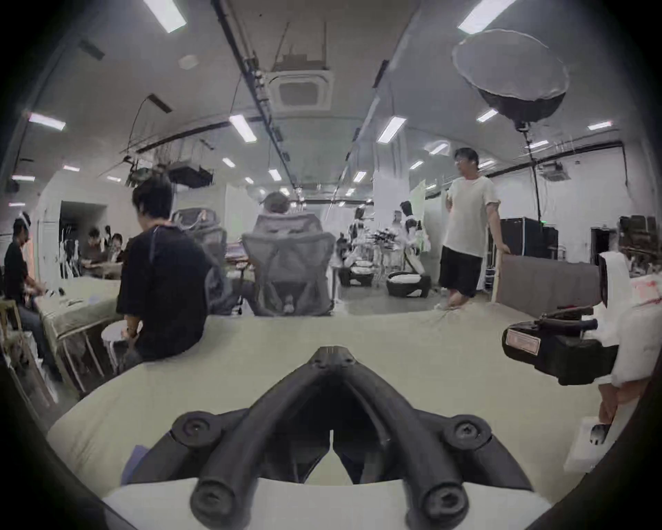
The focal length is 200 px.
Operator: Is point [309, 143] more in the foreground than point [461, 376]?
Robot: no
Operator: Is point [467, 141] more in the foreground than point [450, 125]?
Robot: no
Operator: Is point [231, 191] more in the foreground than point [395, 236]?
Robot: no
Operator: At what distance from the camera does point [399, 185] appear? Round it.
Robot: 18 ft
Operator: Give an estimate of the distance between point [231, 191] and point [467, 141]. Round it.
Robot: 29 ft
